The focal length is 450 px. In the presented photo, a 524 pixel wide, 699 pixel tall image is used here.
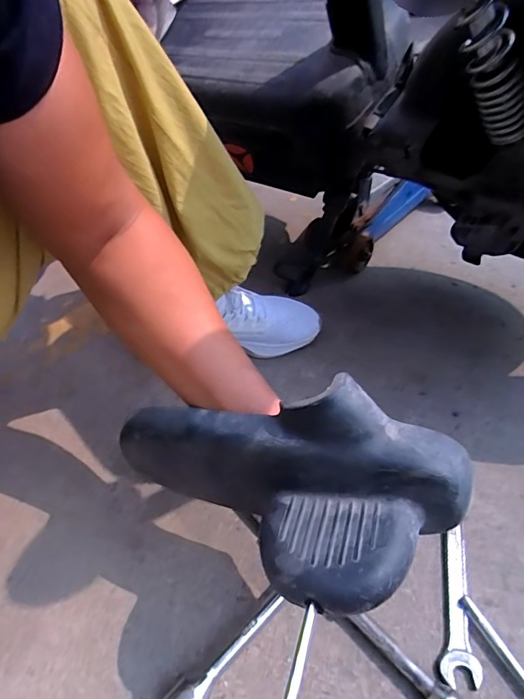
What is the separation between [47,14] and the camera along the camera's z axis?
0.206 m

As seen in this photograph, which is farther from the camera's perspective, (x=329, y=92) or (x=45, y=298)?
(x=45, y=298)

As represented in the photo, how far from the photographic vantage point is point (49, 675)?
408mm

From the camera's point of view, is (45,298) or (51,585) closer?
(51,585)

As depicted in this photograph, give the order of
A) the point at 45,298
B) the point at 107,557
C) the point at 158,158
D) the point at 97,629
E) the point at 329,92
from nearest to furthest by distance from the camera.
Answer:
the point at 158,158 → the point at 97,629 → the point at 107,557 → the point at 329,92 → the point at 45,298

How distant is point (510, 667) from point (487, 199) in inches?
19.01

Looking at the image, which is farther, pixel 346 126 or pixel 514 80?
pixel 346 126

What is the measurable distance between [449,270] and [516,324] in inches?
6.03

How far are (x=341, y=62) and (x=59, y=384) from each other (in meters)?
0.572

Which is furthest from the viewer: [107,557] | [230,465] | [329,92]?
[329,92]

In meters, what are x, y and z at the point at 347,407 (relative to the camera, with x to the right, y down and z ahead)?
(0.057, 0.039, 0.301)

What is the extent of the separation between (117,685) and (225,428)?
0.266m

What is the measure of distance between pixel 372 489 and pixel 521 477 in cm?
31.7

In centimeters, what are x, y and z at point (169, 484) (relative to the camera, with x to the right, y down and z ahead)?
(-8.0, 11.8, 39.0)

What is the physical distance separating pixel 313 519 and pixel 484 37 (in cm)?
43.8

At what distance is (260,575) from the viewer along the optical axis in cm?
46.0

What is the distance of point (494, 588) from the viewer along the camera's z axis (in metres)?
0.439

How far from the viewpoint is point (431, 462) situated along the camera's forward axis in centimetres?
29.0

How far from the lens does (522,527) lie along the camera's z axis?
478 mm

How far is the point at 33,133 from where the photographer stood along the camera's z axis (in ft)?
0.760

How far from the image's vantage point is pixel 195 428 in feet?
1.144

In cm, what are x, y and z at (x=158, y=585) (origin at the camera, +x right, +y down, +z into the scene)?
(-10.6, 24.2, 45.8)

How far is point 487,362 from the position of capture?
63.1 cm
